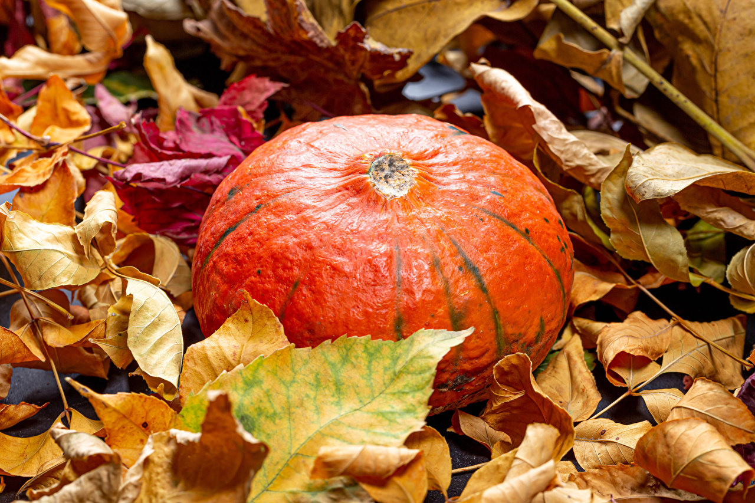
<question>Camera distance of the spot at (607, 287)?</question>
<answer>0.442 m</answer>
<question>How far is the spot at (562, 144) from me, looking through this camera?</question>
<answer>0.446 m</answer>
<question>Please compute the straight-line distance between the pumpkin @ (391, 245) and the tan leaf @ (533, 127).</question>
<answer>0.125 m</answer>
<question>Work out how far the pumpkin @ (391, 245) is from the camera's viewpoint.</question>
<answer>0.368 m</answer>
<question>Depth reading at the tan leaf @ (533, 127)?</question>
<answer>0.445 m</answer>
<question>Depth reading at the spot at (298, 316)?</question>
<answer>0.367 m</answer>
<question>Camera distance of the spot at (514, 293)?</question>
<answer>0.375 m</answer>
